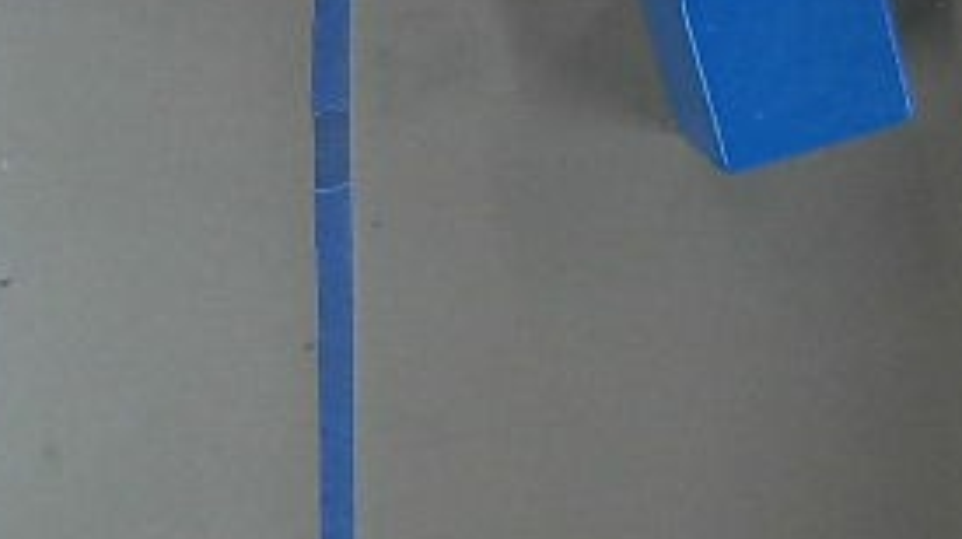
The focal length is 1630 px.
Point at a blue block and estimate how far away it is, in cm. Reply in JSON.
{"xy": [771, 22], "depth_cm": 39.5}
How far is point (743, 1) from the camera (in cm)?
39.4
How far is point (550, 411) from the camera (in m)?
0.467
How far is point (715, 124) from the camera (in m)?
0.400
